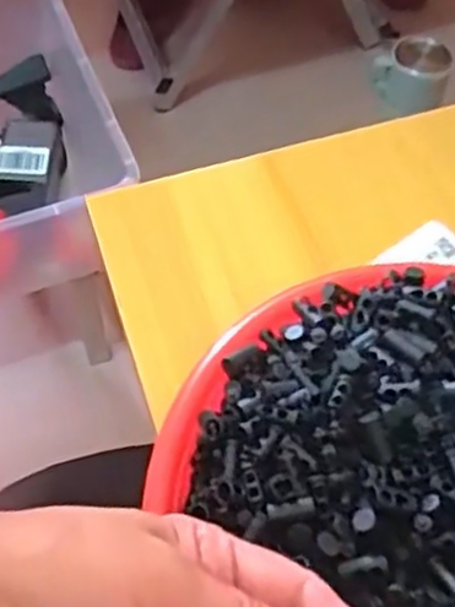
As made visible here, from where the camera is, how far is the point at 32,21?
781 millimetres

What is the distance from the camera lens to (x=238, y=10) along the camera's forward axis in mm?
1185

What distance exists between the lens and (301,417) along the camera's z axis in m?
0.337

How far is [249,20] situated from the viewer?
1211mm

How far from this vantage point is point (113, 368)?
94.5 cm

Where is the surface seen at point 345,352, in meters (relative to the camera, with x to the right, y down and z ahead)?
(0.049, 0.020, 0.351)

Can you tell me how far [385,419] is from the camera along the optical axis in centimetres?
33.5

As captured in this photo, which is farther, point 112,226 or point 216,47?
point 216,47

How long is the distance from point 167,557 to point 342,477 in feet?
0.326

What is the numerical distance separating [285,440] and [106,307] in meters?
0.618

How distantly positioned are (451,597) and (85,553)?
0.141 metres

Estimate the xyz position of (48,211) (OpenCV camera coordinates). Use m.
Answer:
(-0.138, -0.070, 0.603)

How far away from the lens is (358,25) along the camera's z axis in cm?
130.1

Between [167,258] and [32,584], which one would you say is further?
[167,258]

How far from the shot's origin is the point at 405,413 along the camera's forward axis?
0.336m

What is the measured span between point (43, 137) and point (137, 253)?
33.4cm

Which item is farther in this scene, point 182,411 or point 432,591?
point 182,411

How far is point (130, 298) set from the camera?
49.0 cm

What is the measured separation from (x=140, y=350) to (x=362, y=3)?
36.80 inches

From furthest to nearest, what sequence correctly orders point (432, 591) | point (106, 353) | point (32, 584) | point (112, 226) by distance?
point (106, 353), point (112, 226), point (432, 591), point (32, 584)

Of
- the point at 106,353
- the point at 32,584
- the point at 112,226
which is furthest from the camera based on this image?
the point at 106,353

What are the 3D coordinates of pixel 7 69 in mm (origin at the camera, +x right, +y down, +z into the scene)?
(-235, -251, 817)

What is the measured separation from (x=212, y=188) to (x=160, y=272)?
0.065m
